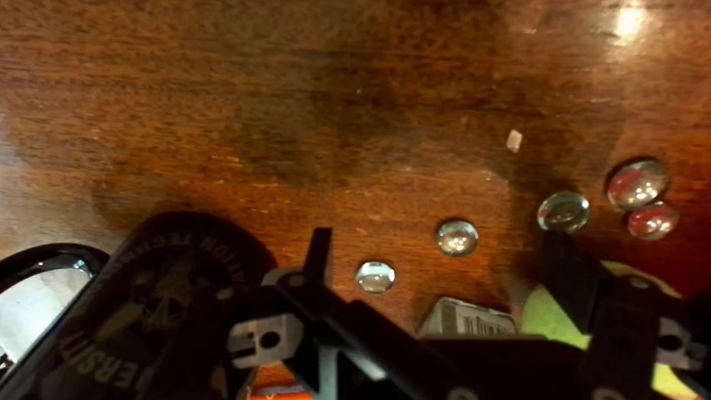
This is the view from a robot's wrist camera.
(1) What's the camera's distance to point column 679, row 376?
(A) 4.5 inches (B) 6.3 inches
Solution: A
(2) Please report the distance between the lens and point column 561, row 91.
(A) 11.8 inches (B) 5.5 inches (C) 54.9 inches (D) 25.5 inches
Solution: B
(3) Camera-to-point column 303, row 85 range?
(A) 3.5 inches (B) 5.8 inches
Solution: B
(4) What depth does the camera see point column 531, row 23 at?
(A) 5.1 inches (B) 8.6 inches (C) 3.0 inches
Solution: A
(5) Please report the distance between the lens and point column 1, row 53.
(A) 6.0 inches (B) 10.4 inches
Solution: A
(6) Please tell me the depth of point column 200, row 210 as seen from the camera.
(A) 1.5 inches (B) 7.4 inches (C) 2.5 inches (D) 4.3 inches
Solution: B
(7) What depth would a depth sensor at the camera report for point column 18, row 58?
(A) 6.0 inches (B) 4.0 inches
Solution: A
